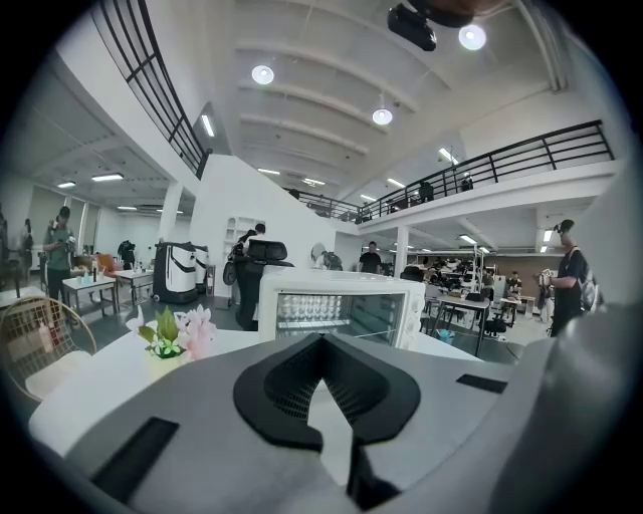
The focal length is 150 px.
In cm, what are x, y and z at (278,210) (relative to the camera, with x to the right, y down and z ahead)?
(-115.9, -131.4, 395.9)

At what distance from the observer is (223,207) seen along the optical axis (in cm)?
341.4

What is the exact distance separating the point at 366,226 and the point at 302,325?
20.082 feet

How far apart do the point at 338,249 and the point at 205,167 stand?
6.054 m

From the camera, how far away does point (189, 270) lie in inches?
90.05

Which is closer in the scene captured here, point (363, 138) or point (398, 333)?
point (398, 333)

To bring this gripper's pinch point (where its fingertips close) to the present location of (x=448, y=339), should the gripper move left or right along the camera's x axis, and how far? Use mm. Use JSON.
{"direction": "right", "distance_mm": 1575}

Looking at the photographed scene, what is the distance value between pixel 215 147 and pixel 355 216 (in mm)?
7149

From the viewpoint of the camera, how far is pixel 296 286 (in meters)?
0.263

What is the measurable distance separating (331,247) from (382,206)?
329.1 centimetres

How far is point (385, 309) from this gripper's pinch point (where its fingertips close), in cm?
37.9

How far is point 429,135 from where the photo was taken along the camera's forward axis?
3.224 meters

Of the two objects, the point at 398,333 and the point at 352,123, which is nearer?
the point at 398,333

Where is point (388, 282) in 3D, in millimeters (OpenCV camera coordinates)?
(161, 58, 347)

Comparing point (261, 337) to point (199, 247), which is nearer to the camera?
point (261, 337)

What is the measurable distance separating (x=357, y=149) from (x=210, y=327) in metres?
7.681

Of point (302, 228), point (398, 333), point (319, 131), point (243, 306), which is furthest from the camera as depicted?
point (319, 131)

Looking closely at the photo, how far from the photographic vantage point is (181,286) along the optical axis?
2100mm

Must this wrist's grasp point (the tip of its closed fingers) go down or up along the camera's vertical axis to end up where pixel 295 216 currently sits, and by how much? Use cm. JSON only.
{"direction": "up", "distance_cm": 124.0}

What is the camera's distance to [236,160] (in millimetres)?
3505

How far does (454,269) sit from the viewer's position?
9.036 feet

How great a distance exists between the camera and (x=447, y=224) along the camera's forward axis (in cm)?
348.9

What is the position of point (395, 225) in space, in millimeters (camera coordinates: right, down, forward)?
(2421, -1086, 4645)

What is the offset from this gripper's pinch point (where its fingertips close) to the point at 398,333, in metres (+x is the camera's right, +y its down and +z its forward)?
(0.202, 0.153, 0.256)

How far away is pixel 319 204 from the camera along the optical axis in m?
6.611

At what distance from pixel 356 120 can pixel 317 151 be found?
2288 mm

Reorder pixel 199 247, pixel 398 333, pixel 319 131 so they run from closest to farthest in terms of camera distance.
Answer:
1. pixel 398 333
2. pixel 199 247
3. pixel 319 131
